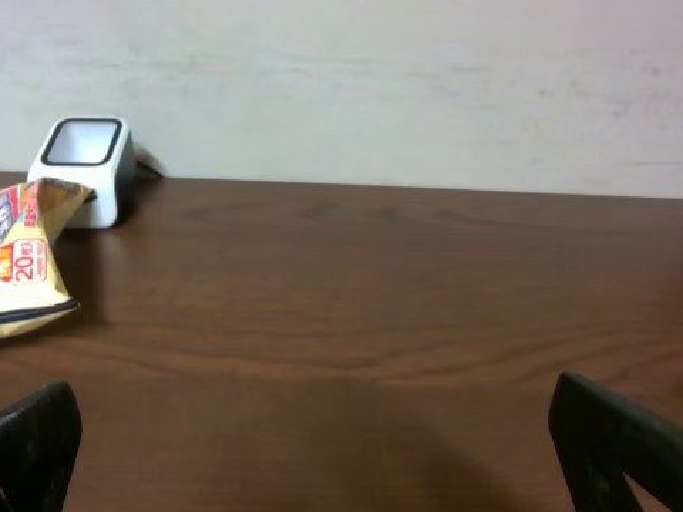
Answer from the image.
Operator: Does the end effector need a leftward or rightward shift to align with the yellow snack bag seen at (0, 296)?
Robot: Left
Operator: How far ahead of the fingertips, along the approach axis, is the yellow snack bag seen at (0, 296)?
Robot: About 19.1 centimetres
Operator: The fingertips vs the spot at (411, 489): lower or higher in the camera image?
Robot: Higher
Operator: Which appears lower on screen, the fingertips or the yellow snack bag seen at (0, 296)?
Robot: The fingertips
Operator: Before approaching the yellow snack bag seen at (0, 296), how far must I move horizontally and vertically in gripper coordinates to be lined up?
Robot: Left 20.5 centimetres and down 8.0 centimetres
